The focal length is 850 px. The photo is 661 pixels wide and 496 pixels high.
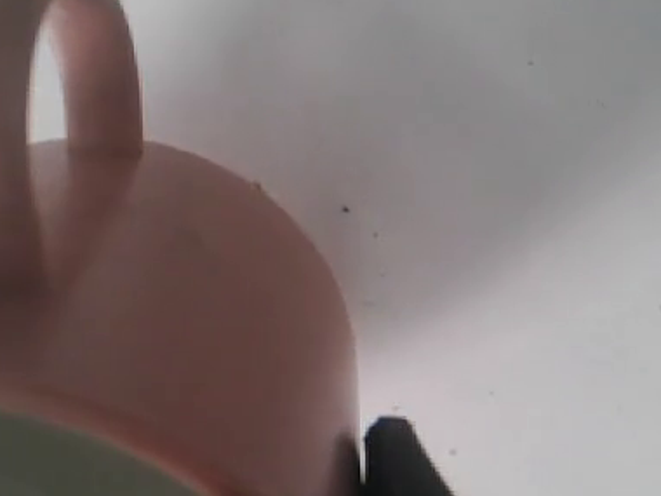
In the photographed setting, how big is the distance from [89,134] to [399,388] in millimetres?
82

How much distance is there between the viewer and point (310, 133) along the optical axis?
0.571 ft

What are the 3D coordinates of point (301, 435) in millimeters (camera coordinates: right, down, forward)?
(-4, 23, 105)

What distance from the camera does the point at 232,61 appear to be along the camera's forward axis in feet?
0.564

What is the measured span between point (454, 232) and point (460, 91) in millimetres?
29

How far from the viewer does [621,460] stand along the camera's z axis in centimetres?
18.6

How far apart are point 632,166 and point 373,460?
10.1cm

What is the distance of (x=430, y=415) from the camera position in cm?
18.4

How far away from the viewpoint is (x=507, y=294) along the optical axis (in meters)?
0.179

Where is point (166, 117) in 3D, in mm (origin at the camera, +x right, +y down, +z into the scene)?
(-33, -26, 174)

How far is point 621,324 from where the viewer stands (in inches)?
7.10

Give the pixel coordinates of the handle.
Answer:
(11, 117)

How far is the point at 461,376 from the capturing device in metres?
0.183

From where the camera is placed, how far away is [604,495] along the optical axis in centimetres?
18.7
